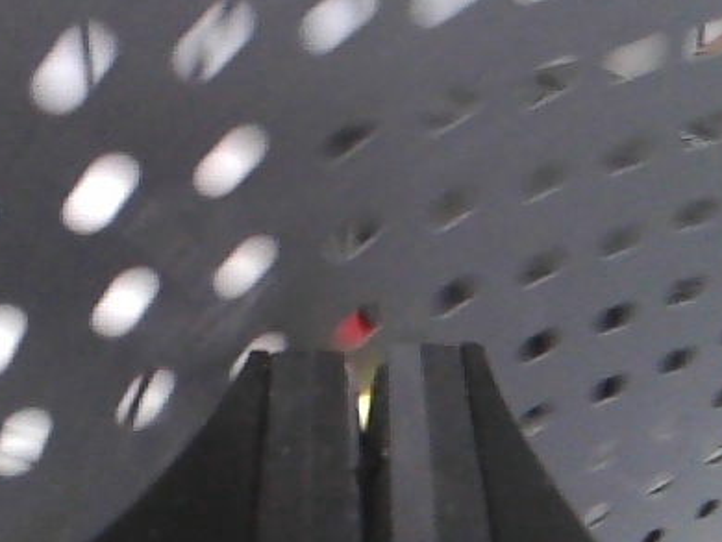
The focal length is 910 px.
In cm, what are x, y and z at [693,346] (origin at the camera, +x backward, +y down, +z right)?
(-18.0, 1.5, 6.4)

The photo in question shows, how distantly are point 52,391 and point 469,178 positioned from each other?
69 millimetres

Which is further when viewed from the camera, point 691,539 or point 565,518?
point 691,539

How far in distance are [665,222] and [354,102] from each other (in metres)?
0.066

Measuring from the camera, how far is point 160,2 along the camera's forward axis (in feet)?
0.368

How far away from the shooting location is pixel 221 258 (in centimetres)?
13.4

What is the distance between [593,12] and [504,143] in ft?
0.078

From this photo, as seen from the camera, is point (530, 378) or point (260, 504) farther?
point (530, 378)

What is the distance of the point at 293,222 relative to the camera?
135mm

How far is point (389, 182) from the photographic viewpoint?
0.136 metres

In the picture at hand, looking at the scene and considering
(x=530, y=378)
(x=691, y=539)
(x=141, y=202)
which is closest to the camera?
(x=141, y=202)

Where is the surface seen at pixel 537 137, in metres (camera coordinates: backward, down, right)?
(-0.142, -0.021, 0.028)

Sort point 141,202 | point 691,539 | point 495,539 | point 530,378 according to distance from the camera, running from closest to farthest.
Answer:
1. point 495,539
2. point 141,202
3. point 530,378
4. point 691,539

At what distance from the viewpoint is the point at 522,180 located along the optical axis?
144 millimetres

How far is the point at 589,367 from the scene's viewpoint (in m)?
0.171

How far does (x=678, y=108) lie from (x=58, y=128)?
9.8 cm

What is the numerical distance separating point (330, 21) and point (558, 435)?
0.095m

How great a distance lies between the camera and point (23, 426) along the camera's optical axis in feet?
0.436

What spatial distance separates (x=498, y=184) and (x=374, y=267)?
2.4 centimetres

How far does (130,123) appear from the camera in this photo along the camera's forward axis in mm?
119

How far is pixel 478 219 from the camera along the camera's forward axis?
5.72 inches

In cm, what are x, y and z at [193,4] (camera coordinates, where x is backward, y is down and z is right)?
(-11.4, -3.4, -2.1)

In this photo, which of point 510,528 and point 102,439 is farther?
point 102,439
